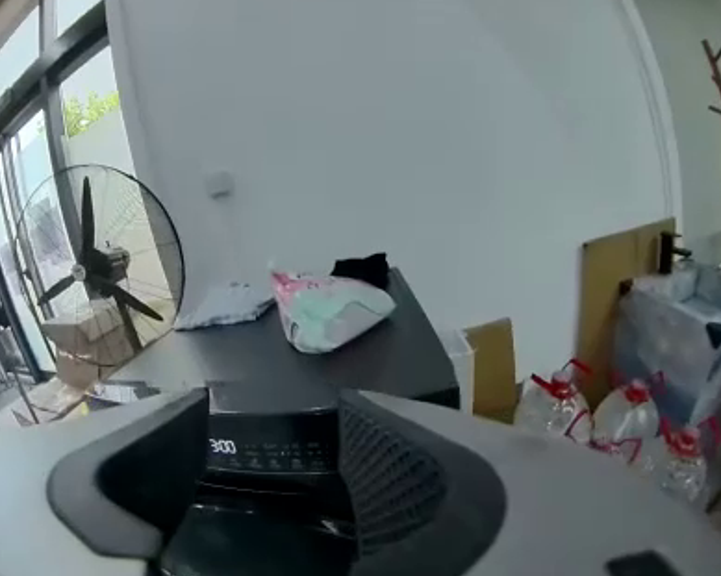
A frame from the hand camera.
For the lit display panel near [269, 452] and pixel [486, 404], which is farther from the camera?
Pixel [486, 404]

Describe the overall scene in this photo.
A gripper reaches toward a black appliance with a lit panel, in a room with a plain white wall. A dark surface behind it holds a plastic bag and some other soft items, with a large fan by the windows on the left. On the right are clear plastic bottles with red tops, pieces of cardboard and a translucent bin.

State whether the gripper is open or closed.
The gripper is open.

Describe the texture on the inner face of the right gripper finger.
A grid of small raised ridges

Let me know whether pixel [139, 121] is farther from the camera than 42 cm. Write 1 for yes and 0 for no.
1

What distance is there between the lit display panel near [269, 452] and pixel [438, 197]?
~116.0 cm

If I'm looking through this camera, how far away is pixel [138, 58]?
~87.8 cm

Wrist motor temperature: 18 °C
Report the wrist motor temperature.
18 °C

